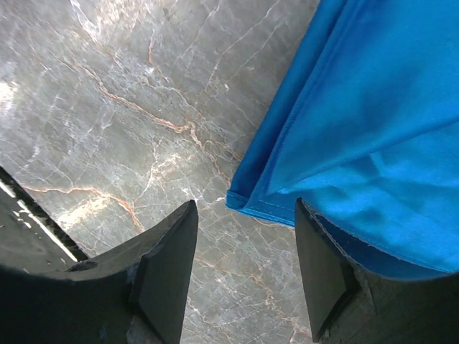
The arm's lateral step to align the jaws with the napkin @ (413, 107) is 79 mm to the right.
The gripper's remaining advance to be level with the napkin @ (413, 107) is 35 mm.
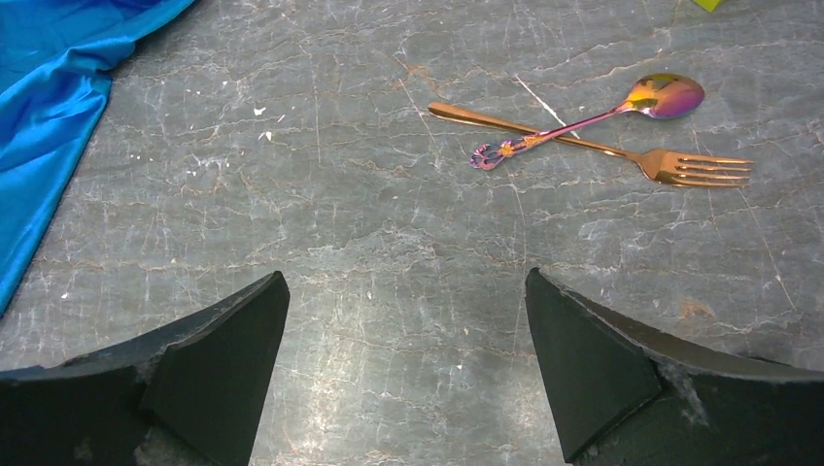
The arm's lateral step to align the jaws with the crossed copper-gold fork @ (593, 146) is 130 mm to the right.
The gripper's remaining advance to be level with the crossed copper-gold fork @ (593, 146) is 152 mm.
